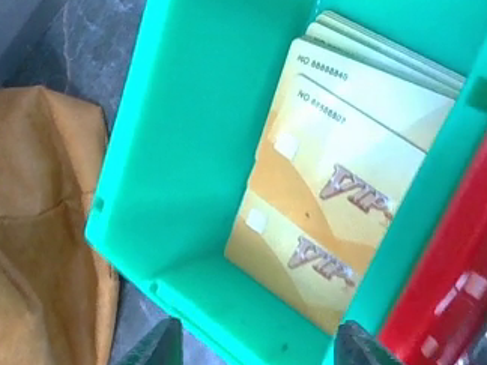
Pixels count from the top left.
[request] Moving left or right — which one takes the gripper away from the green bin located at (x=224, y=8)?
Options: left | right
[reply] right
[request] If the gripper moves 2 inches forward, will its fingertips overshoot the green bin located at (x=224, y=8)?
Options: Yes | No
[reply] No
